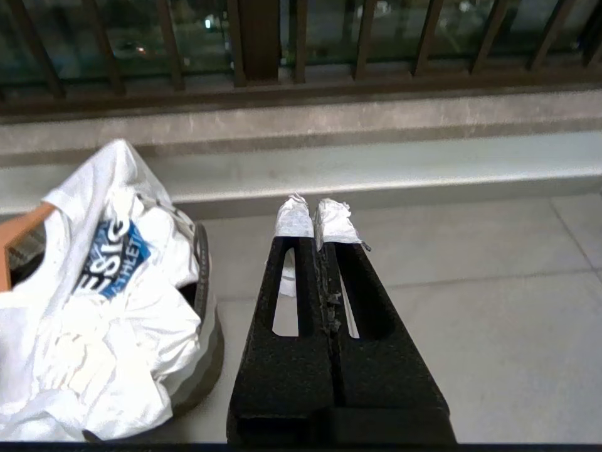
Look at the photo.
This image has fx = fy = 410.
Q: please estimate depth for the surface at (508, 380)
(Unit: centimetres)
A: Close to 78.9cm.
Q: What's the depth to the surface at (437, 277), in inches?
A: 36.7in, roughly.
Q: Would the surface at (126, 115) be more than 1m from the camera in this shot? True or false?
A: False
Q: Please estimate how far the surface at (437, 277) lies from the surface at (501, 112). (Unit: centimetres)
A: About 37.7cm apart.
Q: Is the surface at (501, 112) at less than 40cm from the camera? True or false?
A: False
